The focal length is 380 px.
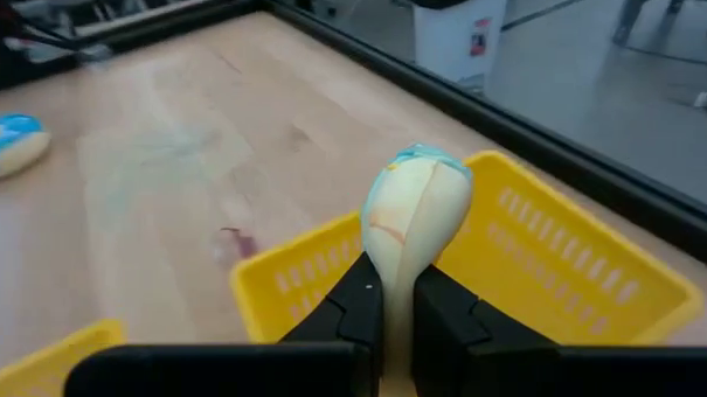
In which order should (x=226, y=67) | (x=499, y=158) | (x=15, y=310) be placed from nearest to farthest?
(x=499, y=158), (x=15, y=310), (x=226, y=67)

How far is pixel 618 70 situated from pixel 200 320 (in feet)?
7.91

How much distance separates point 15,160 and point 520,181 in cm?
42.6

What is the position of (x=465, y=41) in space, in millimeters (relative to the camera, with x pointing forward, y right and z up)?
(1657, 491, 688)

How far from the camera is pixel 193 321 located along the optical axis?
21.9cm

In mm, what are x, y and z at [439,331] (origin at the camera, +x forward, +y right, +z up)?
(68, 16, -24)

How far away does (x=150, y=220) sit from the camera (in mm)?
285

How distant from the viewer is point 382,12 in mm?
2906

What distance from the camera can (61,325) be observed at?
0.23 m

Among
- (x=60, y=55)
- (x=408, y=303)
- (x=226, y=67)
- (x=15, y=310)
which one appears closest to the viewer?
(x=408, y=303)

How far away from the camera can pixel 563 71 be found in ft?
6.66

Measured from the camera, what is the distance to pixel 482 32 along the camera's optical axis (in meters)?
1.66

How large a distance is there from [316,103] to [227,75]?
0.14m

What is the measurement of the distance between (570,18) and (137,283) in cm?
303.9

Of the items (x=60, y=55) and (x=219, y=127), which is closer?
(x=219, y=127)

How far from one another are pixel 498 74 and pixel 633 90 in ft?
2.10

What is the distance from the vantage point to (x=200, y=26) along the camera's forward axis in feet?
1.92

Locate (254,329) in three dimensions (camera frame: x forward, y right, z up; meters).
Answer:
(0.150, -0.040, -0.053)

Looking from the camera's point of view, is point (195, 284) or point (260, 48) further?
point (260, 48)

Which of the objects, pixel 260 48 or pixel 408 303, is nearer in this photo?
pixel 408 303

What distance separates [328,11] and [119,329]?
10.874 feet

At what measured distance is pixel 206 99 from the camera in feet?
1.37

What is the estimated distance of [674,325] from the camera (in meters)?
0.13
